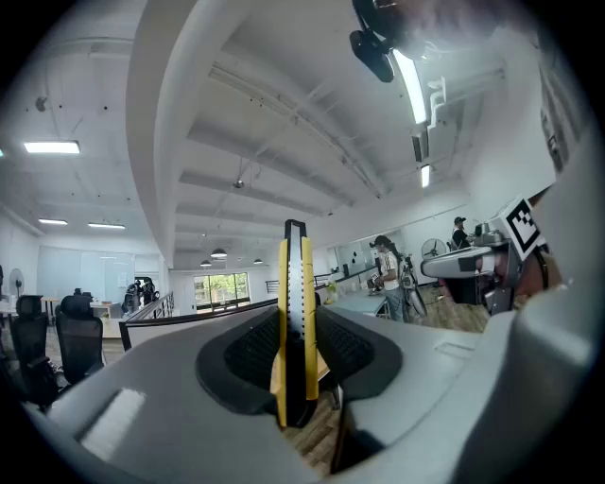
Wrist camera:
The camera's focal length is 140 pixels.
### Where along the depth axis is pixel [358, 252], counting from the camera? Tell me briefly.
6.44 meters or so.

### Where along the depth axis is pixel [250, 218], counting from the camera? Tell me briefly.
5.56 meters or so.

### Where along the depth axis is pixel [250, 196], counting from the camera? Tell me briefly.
4.10 meters or so.

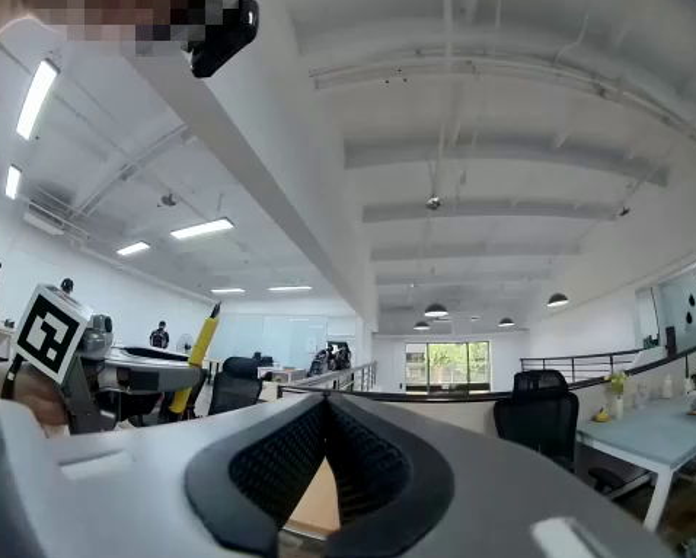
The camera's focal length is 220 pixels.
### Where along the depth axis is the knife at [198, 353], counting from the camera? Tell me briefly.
0.20 meters or so.

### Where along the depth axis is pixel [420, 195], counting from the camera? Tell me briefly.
3.69 meters or so.

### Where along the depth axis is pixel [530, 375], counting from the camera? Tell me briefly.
0.99 meters or so.

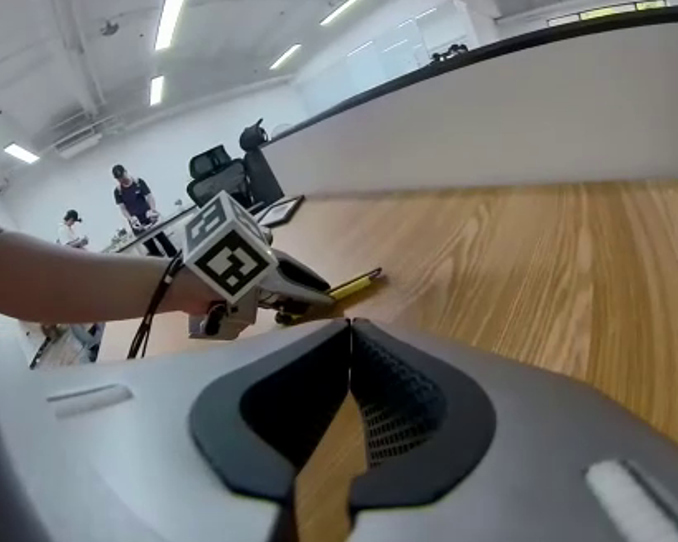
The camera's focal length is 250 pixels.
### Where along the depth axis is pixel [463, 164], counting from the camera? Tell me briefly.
0.45 meters or so.

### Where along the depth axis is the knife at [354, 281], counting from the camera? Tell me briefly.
0.37 meters or so.

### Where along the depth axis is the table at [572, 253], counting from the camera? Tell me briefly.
0.23 meters or so.

